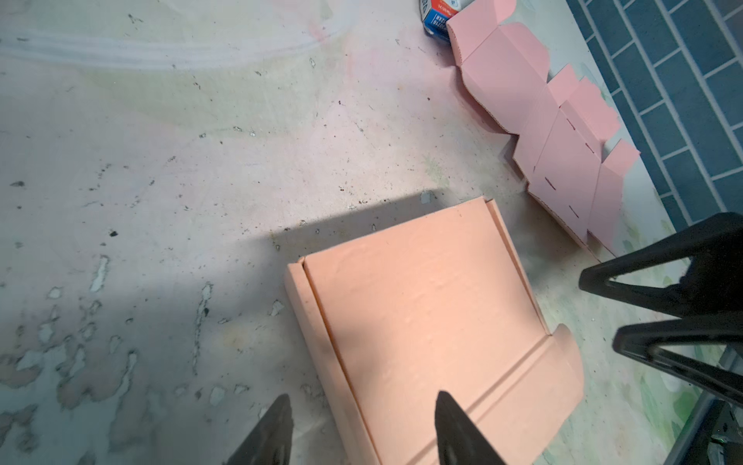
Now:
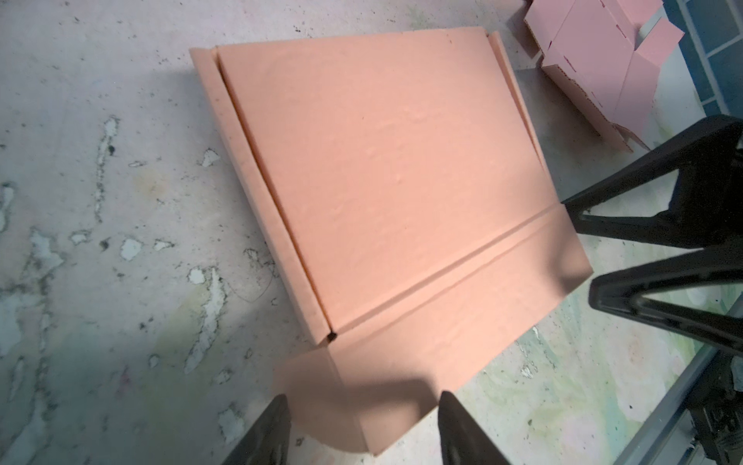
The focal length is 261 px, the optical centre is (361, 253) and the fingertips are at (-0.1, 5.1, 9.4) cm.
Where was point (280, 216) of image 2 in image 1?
[348, 384]
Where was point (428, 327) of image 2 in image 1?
out of view
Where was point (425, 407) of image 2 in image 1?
out of view
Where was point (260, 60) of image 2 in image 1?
[332, 261]
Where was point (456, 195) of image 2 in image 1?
[470, 346]
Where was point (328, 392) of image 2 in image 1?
out of view
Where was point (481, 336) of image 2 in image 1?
out of view
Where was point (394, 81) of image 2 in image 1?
[423, 256]
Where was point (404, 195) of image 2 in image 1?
[433, 353]
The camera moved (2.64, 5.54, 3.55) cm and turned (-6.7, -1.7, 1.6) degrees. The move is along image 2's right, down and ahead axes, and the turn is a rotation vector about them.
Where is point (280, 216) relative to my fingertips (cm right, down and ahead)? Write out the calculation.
In image 1: (348, 384)
Lens distortion: small, but non-square pixels can throw off triangulation
Depth ≈ 9.1 cm
Right of the camera = (x − centre x) × depth ÷ focal length = (280 − 361) × 9.1 ÷ 261 = -2.8 cm
Down from the camera = (y − centre y) × depth ÷ focal length = (216 − 253) × 9.1 ÷ 261 = -1.3 cm
Offset = (right, down, depth) − fingertips = (-2.8, -1.3, 9.1) − (-0.1, 5.1, 9.4) = (-2.7, -6.4, -0.3) cm
Between the fingers? no
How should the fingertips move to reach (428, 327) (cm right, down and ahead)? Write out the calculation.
In image 1: out of view, so can't triangulate
Depth ≈ 10.2 cm
Right of the camera ≈ 2.6 cm
Down from the camera ≈ 2.7 cm
Offset = (right, down, depth) − fingertips = (2.6, 2.7, 10.2) − (-0.1, 5.1, 9.4) = (2.7, -2.4, 0.8) cm
Between the fingers? no
